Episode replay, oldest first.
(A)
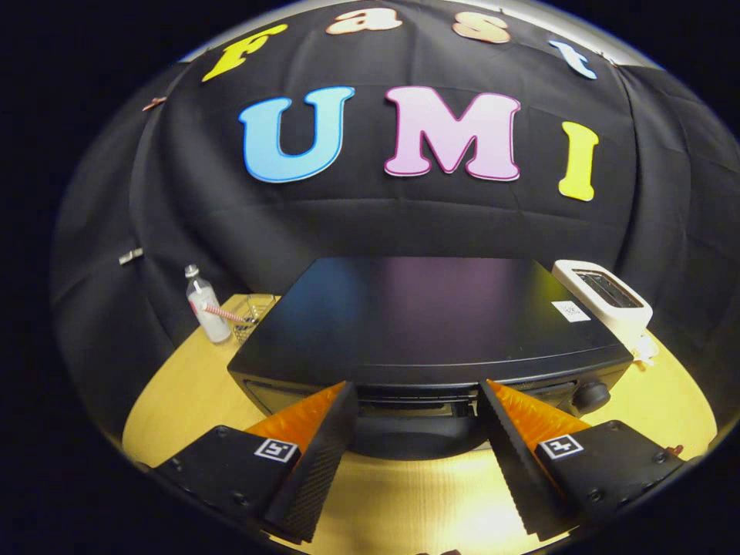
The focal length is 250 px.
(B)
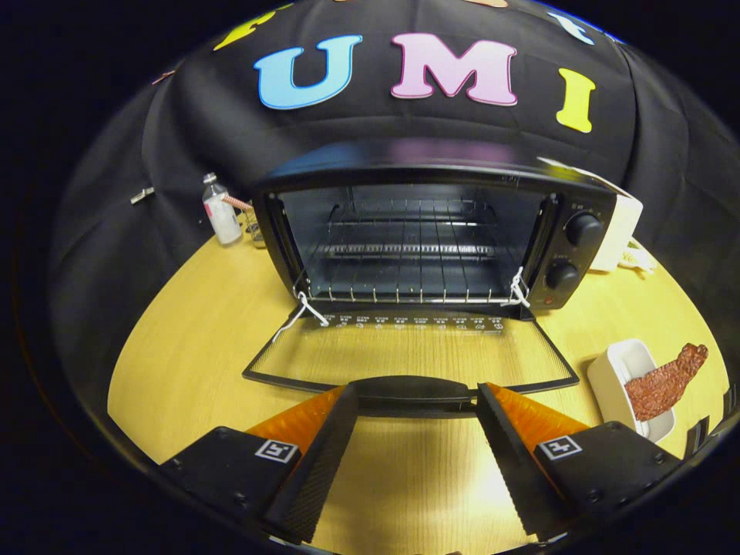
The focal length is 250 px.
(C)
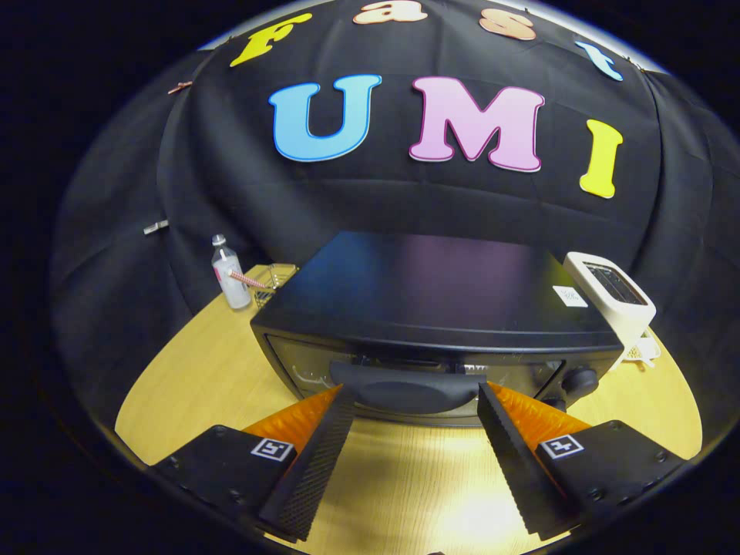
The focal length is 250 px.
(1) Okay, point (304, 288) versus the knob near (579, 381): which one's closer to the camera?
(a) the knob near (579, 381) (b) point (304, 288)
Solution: a
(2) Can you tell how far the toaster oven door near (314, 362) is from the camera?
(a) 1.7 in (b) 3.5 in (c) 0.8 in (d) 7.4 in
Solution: d
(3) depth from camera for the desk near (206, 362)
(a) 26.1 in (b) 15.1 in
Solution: b
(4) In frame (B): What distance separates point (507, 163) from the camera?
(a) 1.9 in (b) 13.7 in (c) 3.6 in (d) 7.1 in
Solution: d
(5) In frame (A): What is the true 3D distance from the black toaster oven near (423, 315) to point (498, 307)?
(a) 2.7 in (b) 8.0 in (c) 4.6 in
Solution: a
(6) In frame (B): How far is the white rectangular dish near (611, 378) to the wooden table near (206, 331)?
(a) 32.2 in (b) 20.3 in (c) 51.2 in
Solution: b
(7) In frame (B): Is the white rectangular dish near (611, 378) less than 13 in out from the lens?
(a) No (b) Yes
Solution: b
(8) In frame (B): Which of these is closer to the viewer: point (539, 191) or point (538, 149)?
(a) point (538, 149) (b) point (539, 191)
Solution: b
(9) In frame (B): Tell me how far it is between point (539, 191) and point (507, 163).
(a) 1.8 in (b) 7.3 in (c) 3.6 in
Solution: a
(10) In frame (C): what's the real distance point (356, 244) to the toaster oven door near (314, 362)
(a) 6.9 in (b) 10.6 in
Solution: a
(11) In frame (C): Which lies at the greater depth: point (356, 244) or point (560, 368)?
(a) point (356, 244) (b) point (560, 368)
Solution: a
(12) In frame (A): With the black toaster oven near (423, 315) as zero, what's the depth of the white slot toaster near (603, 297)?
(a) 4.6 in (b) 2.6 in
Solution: b
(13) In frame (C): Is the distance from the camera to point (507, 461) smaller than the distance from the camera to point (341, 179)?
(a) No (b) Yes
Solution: b
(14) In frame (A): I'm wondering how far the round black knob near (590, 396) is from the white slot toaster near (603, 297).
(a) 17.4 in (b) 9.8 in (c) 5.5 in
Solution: b
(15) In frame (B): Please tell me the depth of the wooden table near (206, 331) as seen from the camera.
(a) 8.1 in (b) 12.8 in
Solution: b
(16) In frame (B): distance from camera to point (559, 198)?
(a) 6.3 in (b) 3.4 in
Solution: a
